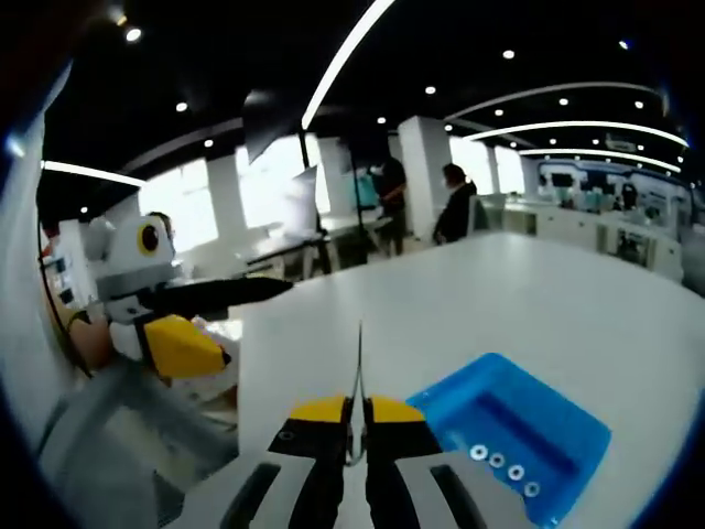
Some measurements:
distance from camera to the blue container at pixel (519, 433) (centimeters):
14.8
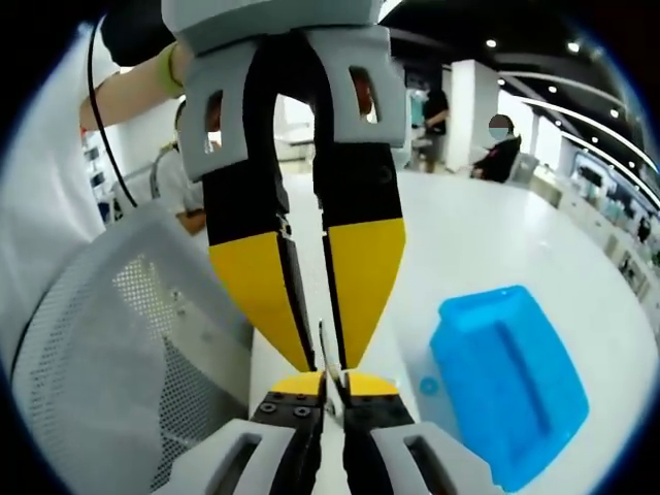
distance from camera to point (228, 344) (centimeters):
18.4
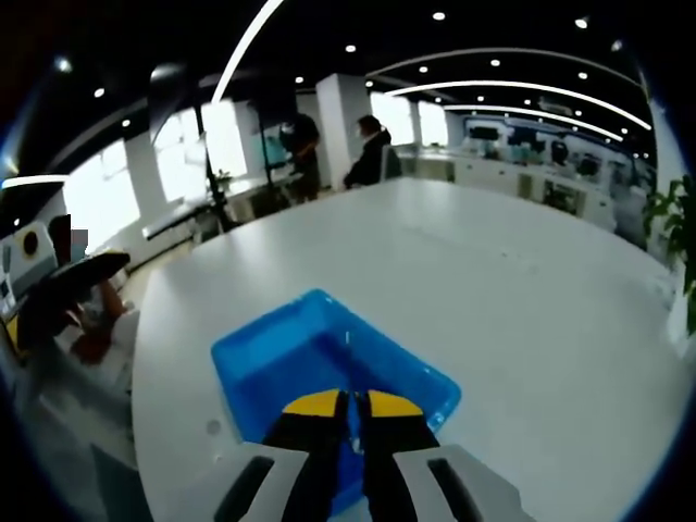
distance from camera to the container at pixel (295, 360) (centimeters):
21.8
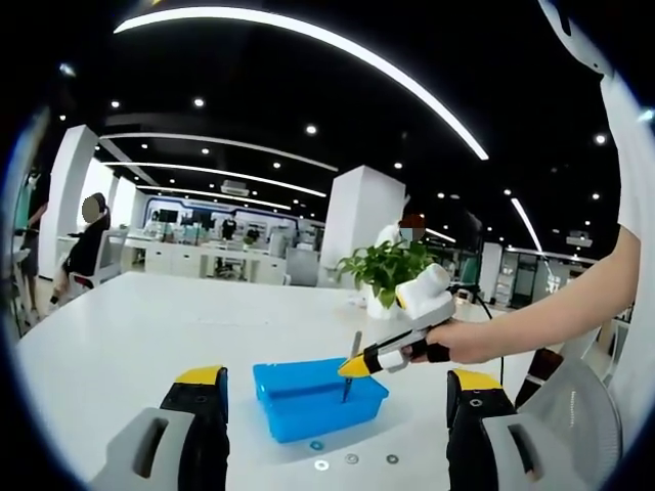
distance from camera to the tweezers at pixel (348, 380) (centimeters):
30.2
